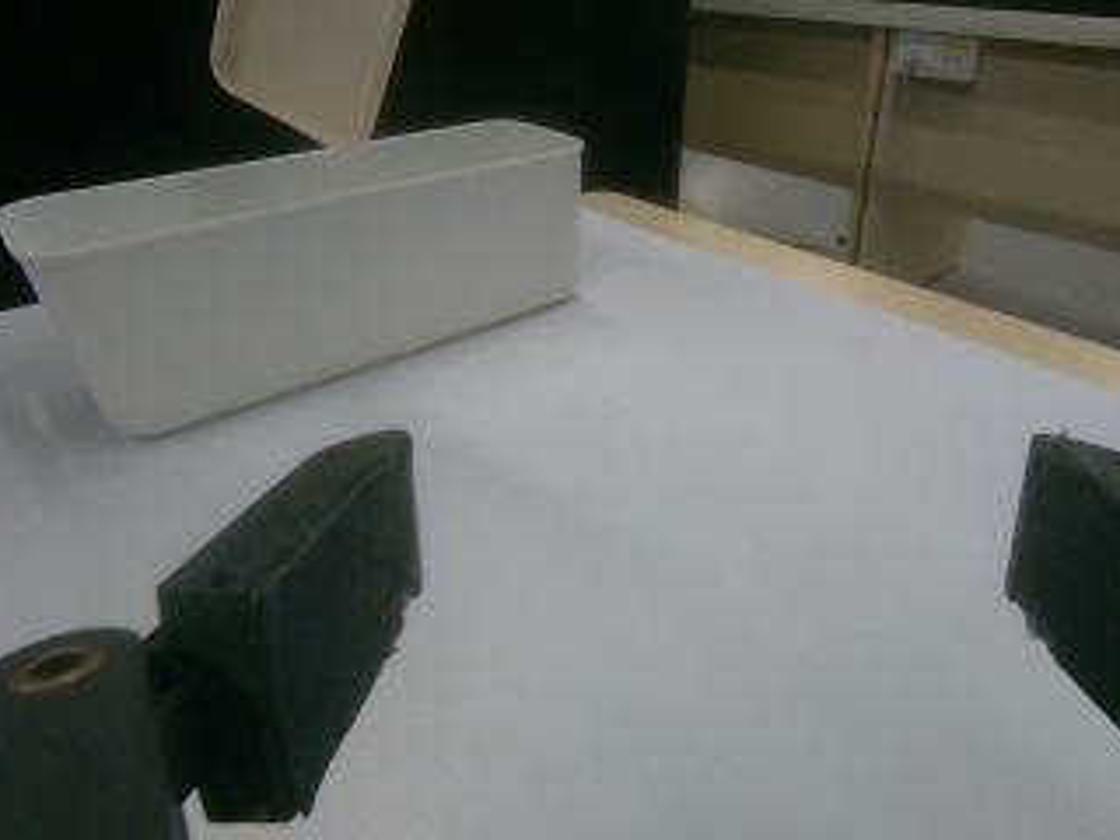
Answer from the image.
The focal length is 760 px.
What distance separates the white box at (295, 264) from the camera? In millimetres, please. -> 354 mm, roughly.
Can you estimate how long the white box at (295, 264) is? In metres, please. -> Estimated 0.254 m.
